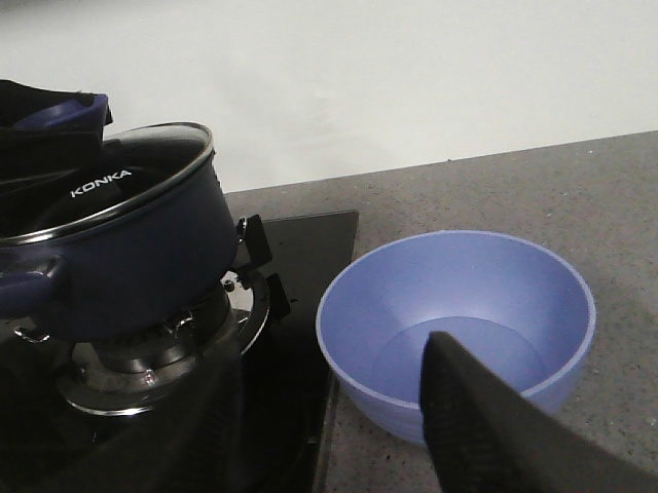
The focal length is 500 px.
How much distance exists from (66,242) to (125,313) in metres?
0.06

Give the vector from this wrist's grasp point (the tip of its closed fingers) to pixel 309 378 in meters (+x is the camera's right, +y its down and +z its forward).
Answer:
(-0.017, 0.068, 0.235)

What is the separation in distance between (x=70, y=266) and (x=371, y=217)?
12.10 inches

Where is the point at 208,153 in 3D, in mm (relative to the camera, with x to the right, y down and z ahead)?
(-88, -58, 355)

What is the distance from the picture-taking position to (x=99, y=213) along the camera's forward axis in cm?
29.4

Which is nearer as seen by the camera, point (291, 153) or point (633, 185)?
point (633, 185)

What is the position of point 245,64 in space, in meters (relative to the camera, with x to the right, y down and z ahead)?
(-0.100, -0.195, 0.574)

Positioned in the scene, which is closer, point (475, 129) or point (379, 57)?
point (379, 57)

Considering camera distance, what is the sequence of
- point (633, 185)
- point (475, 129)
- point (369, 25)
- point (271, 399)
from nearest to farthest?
point (271, 399) → point (633, 185) → point (369, 25) → point (475, 129)

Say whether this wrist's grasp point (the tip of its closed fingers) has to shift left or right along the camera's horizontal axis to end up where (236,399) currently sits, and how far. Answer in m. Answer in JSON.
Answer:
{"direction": "left", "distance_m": 0.021}

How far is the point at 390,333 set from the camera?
35.2 cm

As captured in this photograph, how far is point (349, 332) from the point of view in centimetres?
31.2

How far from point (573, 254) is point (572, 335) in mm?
162

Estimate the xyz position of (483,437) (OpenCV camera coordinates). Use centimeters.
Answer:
(2.3, 3.1, 7.7)

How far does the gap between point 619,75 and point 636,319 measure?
339mm

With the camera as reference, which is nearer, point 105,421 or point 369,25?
point 105,421

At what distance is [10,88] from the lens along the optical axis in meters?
0.35

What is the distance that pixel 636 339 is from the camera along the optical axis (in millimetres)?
326

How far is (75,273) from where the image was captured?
0.30 meters

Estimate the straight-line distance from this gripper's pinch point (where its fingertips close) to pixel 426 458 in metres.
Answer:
0.20

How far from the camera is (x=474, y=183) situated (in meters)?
0.55

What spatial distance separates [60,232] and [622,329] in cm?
35.5

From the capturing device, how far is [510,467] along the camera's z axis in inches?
2.62

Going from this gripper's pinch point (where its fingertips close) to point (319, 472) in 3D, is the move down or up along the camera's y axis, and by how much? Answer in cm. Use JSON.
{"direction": "down", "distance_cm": 10.5}

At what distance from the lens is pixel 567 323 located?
28.2 cm

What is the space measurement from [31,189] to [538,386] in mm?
313

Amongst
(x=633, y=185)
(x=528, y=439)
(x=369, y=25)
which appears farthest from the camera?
(x=369, y=25)
